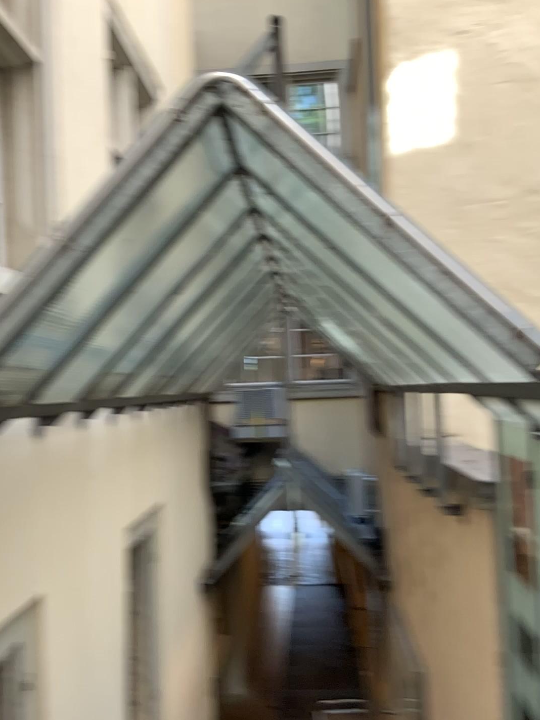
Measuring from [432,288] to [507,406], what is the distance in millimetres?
653

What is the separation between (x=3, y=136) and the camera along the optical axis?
3.62 m

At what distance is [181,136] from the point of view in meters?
2.11

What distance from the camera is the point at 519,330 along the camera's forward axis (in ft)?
6.68

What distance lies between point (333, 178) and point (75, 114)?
2.48 meters

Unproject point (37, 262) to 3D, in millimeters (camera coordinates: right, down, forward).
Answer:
(-625, -263, 2182)

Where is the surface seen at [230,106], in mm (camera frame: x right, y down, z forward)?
(-99, -642, 2076)

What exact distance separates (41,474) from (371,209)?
6.62ft

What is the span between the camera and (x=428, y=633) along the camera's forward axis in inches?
168

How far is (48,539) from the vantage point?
3477 millimetres

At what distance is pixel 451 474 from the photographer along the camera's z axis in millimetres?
3674

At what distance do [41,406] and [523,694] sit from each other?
1.92 m

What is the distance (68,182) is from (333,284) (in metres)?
1.52

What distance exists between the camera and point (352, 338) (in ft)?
12.3

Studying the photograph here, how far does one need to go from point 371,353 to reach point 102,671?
2.00 meters

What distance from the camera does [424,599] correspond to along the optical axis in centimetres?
439

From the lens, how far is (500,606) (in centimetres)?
295

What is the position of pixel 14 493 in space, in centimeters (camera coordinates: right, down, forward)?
(-98, 51, 308)
